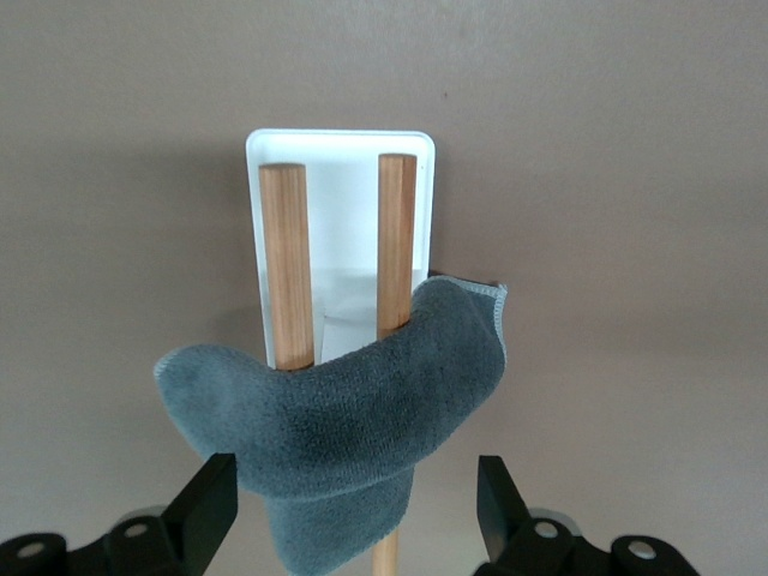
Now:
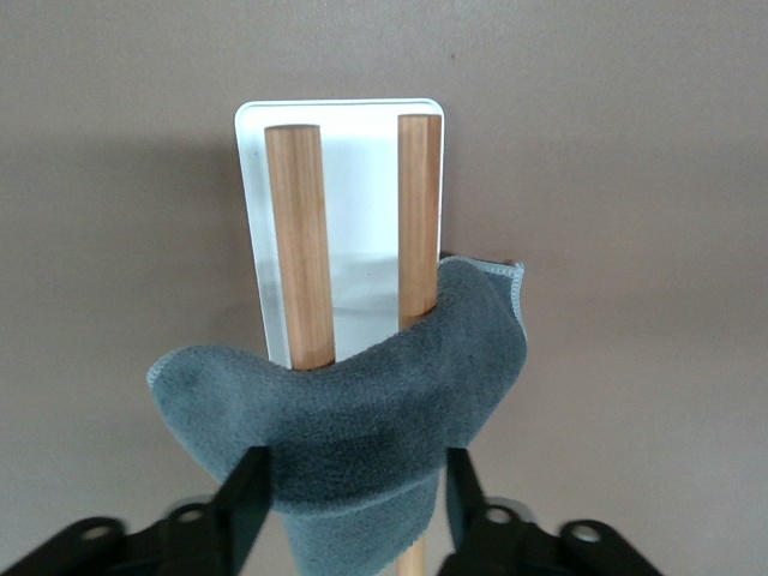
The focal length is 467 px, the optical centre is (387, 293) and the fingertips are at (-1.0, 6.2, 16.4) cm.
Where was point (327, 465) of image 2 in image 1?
[301, 455]
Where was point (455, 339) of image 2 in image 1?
[425, 351]
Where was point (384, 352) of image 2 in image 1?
[357, 359]
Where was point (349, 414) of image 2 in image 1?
[322, 411]
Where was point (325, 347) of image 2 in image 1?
[304, 352]
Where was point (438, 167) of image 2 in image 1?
[413, 200]
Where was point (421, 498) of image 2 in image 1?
[392, 494]
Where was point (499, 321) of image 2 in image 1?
[477, 337]
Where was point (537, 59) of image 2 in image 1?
[524, 99]
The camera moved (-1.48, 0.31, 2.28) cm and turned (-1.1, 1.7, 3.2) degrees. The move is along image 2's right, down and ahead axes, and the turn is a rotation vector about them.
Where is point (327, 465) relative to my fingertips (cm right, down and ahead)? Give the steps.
Same point in image 1: (301, 455)
Lens distortion: small
Without the rotation = (301, 455) rotated by (1.1, -1.7, -3.2) degrees = (296, 451)
Disparity in x = 296 - 327 = -31 px
Pixels from centre = 296 - 387 = -91 px
Depth = (focal length * move right - pixels from centre * move ahead) / disparity = (467 * (-1.48) - (-91) * 2.28) / (-31) = (-691.16 - (-207.48)) / (-31) = -483.68 / (-31) = 15.6 cm
Right of the camera = (x - centre x) * depth / focal length = (327 - 387) * 15.6 / 467 = -2.0 cm
Down from the camera = (y - centre y) * depth / focal length = (465 - 293) * 15.6 / 467 = 5.7 cm
From the fingertips = (right, down, depth) - fingertips = (-2.0, 5.7, 15.6) - (-1.0, 6.2, 16.4) = (-1.0, -0.5, -0.8) cm
Between the fingers? yes
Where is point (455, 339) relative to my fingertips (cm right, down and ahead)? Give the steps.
Same point in image 1: (425, 351)
Lens distortion: small
Without the rotation = (425, 351) rotated by (1.1, -1.7, -3.2) degrees = (414, 340)
Disparity in x = 414 - 455 = -41 px
Pixels from centre = 414 - 387 = 27 px
Depth = (focal length * move right - pixels from centre * move ahead) / disparity = (467 * (-1.48) - 27 * 2.28) / (-41) = (-691.16 - 61.56) / (-41) = -752.72 / (-41) = 18.4 cm
Right of the camera = (x - centre x) * depth / focal length = (455 - 387) * 18.4 / 467 = 2.7 cm
Down from the camera = (y - centre y) * depth / focal length = (339 - 293) * 18.4 / 467 = 1.8 cm
From the fingertips = (right, down, depth) - fingertips = (2.7, 1.8, 18.4) - (-1.0, 6.2, 16.4) = (3.7, -4.4, 2.0) cm
Between the fingers? no
